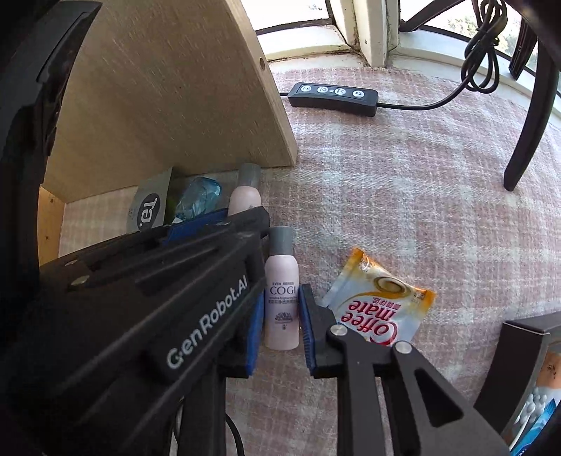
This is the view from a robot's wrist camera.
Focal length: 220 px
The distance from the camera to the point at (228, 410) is 124 millimetres.
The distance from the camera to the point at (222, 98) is 92 millimetres.
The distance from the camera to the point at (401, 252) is 111 millimetres.
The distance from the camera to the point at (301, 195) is 136 millimetres.
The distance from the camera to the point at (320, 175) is 134 millimetres.
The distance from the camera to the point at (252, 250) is 79 millimetres.
